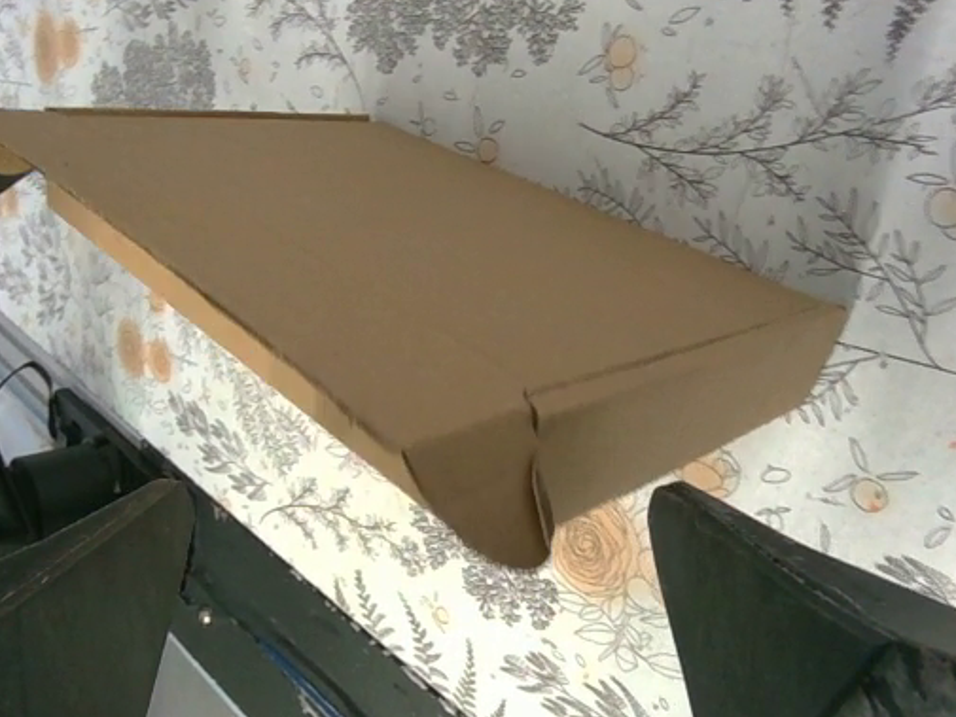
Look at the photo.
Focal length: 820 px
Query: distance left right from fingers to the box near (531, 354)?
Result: right by 2.0 cm
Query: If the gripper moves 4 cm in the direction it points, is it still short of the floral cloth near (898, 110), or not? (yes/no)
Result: yes
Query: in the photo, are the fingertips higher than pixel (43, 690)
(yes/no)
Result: yes
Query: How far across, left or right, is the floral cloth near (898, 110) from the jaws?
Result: right by 11.9 cm
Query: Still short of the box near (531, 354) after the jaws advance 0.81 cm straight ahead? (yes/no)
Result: yes
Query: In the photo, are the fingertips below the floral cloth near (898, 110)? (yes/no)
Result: yes
